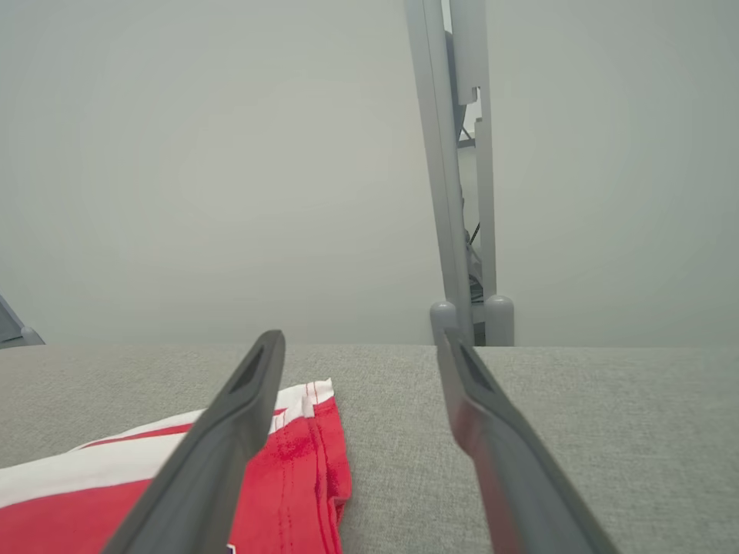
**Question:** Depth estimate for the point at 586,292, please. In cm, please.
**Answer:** 50.1

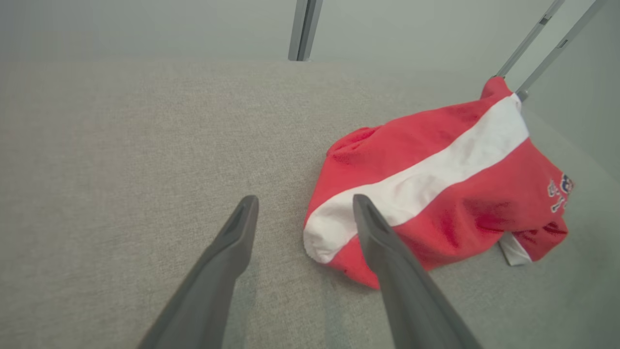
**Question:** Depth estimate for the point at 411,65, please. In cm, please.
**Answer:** 84.1

